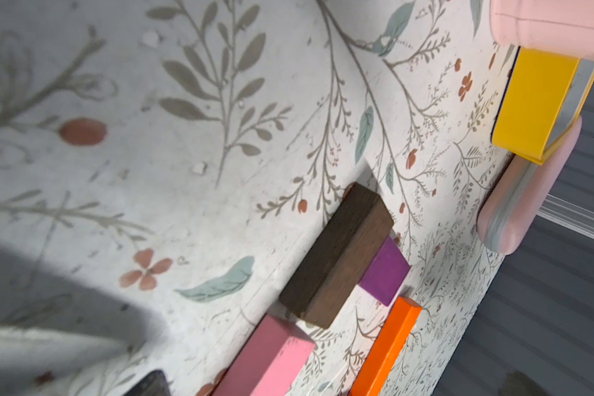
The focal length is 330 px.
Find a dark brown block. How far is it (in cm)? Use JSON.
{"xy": [334, 267], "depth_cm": 14.1}
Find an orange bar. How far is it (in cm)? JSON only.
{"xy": [366, 387], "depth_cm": 26.2}
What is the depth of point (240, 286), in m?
0.123
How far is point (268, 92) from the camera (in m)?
0.099
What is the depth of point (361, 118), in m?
0.138
